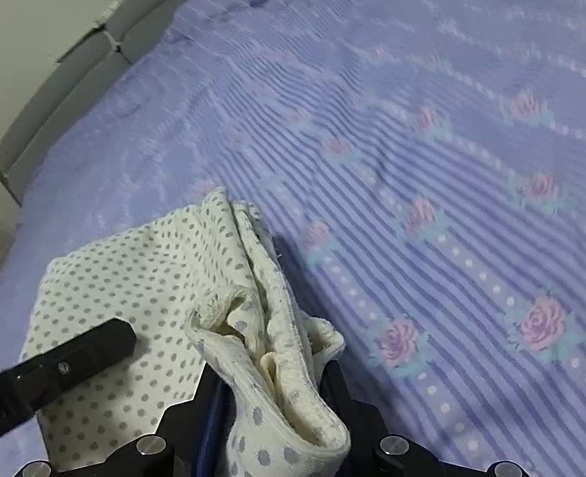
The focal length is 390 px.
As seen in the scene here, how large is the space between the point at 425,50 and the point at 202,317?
0.896 ft

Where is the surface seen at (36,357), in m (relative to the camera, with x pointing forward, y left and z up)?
(0.118, 0.096, -0.043)

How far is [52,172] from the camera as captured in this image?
126.0 centimetres

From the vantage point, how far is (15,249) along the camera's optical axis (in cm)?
97.9

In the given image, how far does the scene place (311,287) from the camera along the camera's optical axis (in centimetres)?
19.9

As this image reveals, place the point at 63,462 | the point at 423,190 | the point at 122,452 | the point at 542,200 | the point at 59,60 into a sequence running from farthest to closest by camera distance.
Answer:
the point at 59,60, the point at 423,190, the point at 542,200, the point at 63,462, the point at 122,452

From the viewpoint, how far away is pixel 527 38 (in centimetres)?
21.5

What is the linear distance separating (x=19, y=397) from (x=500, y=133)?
24.6cm

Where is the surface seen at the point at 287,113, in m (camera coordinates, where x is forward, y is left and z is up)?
(0.335, 0.004, 0.112)

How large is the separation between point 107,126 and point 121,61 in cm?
53.4

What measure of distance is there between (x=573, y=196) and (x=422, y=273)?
81 millimetres

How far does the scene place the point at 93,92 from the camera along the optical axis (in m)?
1.468

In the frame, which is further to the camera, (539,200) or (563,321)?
(539,200)

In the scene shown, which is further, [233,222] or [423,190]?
[423,190]

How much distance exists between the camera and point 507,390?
0.117 metres

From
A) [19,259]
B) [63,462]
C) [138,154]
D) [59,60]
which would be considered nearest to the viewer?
[63,462]

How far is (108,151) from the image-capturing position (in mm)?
802

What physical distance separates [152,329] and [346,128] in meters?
0.188

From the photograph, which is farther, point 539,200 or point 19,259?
point 19,259

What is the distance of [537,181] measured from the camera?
0.155 meters

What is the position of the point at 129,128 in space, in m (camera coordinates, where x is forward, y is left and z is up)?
(0.812, 0.369, 0.258)

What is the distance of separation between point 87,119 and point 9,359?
1.238m

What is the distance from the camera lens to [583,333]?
110 mm
